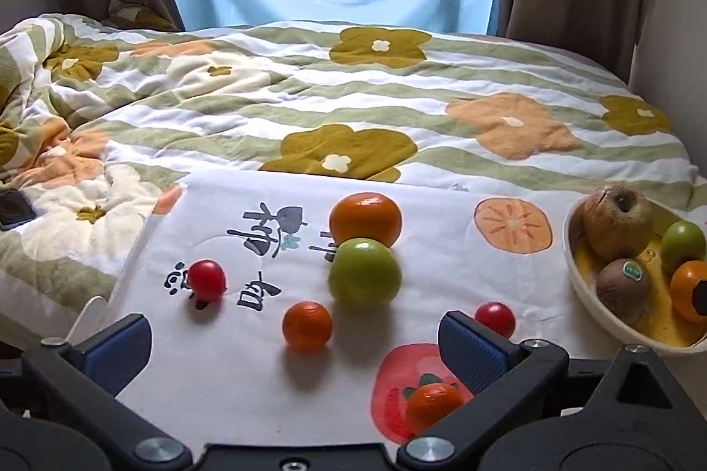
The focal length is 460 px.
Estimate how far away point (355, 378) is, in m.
0.313
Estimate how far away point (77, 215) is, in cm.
77.9
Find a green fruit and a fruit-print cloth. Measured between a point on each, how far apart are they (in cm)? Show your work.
Green fruit: pixel (365, 274), depth ≈ 33.4 cm
Fruit-print cloth: pixel (221, 377), depth ≈ 31.7 cm
Offset across the image ≈ 12.9 cm
Depth offset = 33.4 - 31.7 = 1.7 cm
Straight-line distance = √(offset across the image² + depth offset²) = √(12.9² + 1.7²) = 13.0 cm
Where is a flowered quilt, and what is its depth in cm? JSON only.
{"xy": [81, 113], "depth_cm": 103.4}
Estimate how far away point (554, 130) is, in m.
0.892
